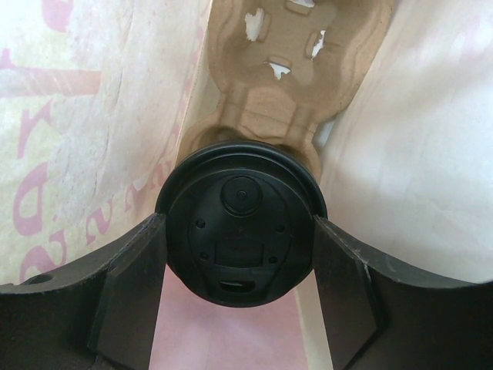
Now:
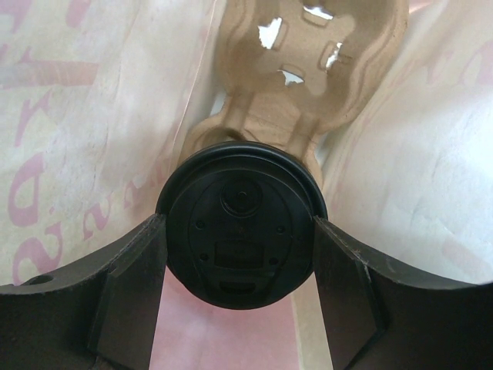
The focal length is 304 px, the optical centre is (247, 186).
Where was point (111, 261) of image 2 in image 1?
on the gripper
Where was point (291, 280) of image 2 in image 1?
moved
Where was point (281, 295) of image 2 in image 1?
moved
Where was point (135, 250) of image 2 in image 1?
on the gripper
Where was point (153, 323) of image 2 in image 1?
on the gripper
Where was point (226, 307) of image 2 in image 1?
moved
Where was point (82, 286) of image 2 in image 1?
on the gripper
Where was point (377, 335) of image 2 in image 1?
on the gripper
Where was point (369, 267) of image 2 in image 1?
on the gripper
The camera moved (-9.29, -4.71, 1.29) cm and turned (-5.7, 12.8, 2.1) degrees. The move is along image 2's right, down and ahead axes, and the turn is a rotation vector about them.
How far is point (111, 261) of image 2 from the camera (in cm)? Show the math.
In image 1: it moves with the camera, so can't triangulate
Estimated depth: about 8.8 cm
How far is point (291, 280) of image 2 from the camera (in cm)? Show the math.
In image 1: it moved, so can't triangulate
Estimated depth: about 15.0 cm
